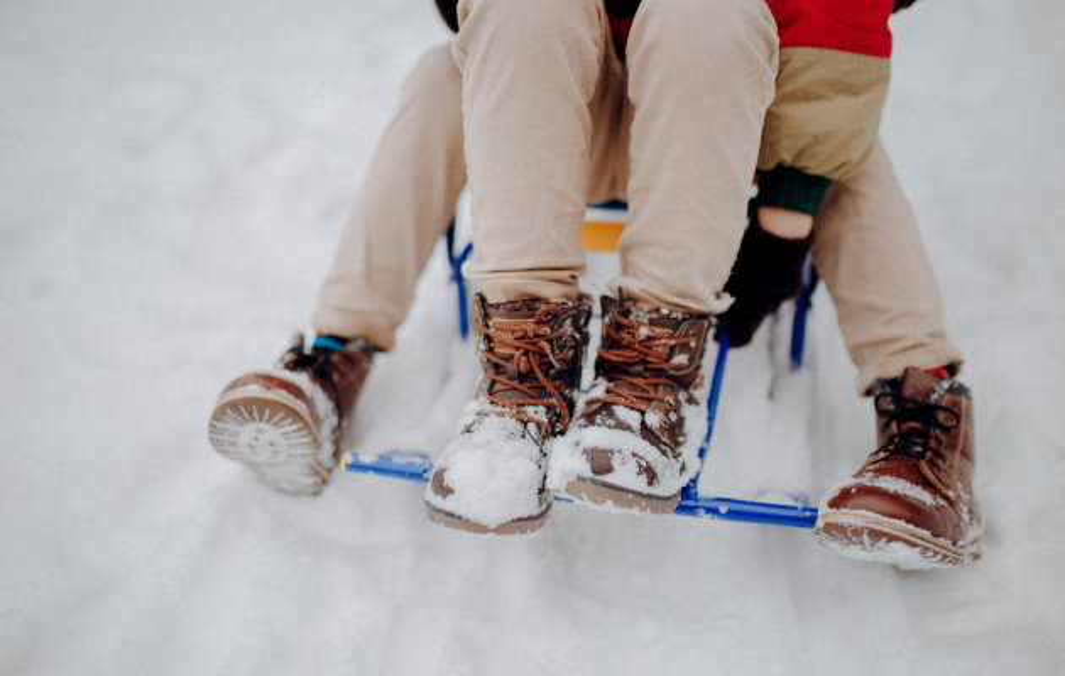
- Looking at this picture, how long is the sled crossbar seen at (688, 496)? Measure in metres. Leave out the unit.
= 0.476
- Checking: how far is the snow-covered boot seen at (511, 418) from my camera right now? Measure in metres. Leave out the unit.
= 0.687
- To pick up the snow-covered boot seen at (511, 418), how wide is it across? Measure in metres. Leave out the unit.
= 0.097
